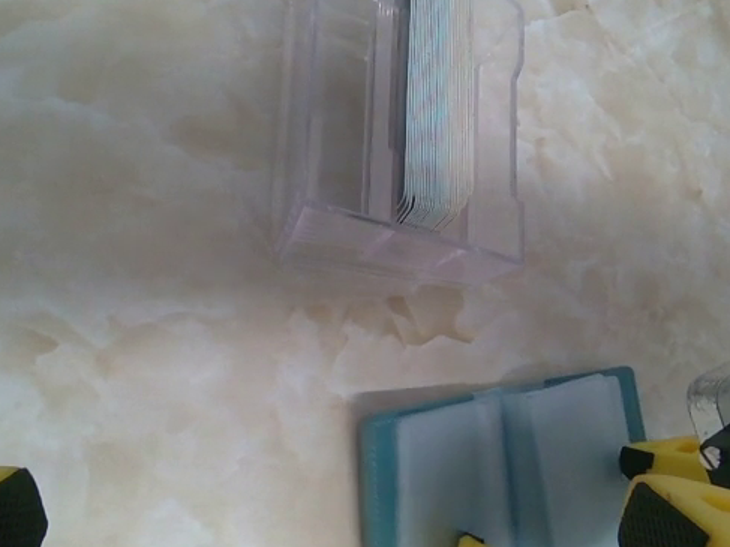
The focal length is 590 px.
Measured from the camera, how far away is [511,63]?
0.29m

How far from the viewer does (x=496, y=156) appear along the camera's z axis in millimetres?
281

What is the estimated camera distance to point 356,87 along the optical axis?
0.24 m

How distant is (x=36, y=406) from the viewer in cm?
16.6

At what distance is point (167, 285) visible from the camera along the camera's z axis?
19.2 cm

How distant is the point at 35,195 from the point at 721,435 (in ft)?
0.68

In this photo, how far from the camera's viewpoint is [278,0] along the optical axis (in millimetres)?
228

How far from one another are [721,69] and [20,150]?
42.0 centimetres

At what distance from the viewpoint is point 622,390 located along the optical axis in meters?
0.30

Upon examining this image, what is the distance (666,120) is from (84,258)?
1.092ft

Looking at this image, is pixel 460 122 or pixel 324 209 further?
pixel 324 209

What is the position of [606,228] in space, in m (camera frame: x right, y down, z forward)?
(0.126, -0.023, 0.318)

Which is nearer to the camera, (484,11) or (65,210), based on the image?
(65,210)

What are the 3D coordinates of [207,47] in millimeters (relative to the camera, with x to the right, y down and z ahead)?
(-57, -81, 210)

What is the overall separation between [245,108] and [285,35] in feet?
0.12

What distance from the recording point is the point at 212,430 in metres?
0.19

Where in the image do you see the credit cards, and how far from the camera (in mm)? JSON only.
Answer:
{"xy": [432, 86], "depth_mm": 174}

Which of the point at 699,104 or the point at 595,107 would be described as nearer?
the point at 595,107
